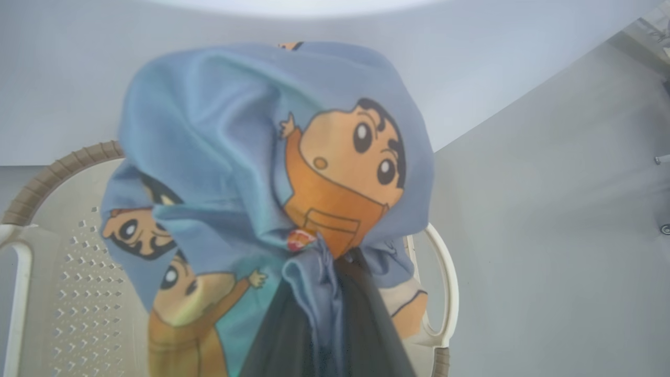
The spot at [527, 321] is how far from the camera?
42.0 cm

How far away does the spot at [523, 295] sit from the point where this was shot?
43.7 cm

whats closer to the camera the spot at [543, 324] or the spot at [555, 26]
The spot at [555, 26]

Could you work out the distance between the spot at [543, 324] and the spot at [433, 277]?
22.0 cm

